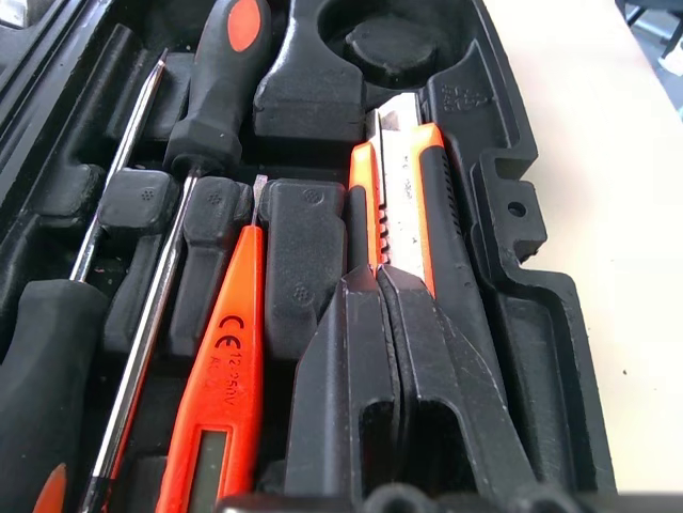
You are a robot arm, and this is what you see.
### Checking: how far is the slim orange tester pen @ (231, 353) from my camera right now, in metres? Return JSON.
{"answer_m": 0.094}

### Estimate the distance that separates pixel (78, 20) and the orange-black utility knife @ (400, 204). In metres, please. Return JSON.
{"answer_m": 0.129}

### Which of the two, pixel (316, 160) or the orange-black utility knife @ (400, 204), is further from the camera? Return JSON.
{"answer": "pixel (316, 160)"}

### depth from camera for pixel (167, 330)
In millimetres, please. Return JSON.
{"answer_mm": 101}

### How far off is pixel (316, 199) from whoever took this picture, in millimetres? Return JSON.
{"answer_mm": 115}

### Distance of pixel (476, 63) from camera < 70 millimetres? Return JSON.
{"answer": false}

